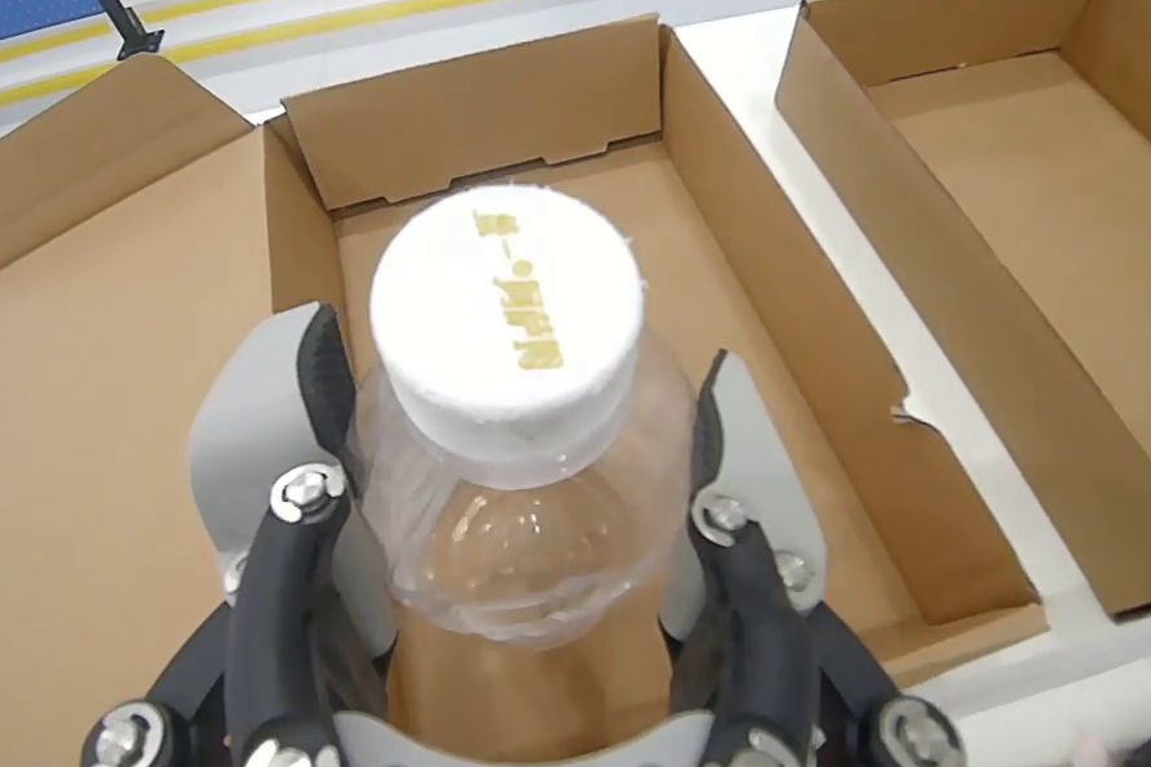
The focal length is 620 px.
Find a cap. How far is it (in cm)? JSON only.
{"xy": [511, 296], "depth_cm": 8.7}
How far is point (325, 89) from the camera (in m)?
0.306
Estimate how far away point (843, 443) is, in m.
0.255
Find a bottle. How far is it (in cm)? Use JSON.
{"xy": [522, 418], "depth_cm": 8.1}
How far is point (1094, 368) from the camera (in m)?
0.279
